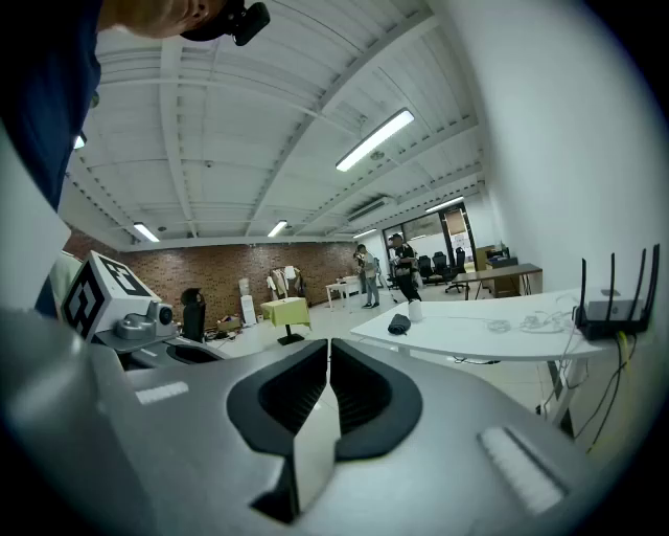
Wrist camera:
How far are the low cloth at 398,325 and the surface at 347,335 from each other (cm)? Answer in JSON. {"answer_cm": 212.4}
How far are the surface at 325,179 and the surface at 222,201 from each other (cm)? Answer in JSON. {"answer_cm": 218.5}
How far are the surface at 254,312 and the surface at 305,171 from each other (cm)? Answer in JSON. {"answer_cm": 382.3}
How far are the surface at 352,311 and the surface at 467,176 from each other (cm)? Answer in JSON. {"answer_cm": 438.1}
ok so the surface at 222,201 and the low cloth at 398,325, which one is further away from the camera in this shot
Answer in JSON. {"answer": "surface at 222,201"}
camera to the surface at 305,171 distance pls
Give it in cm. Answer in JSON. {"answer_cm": 255.1}
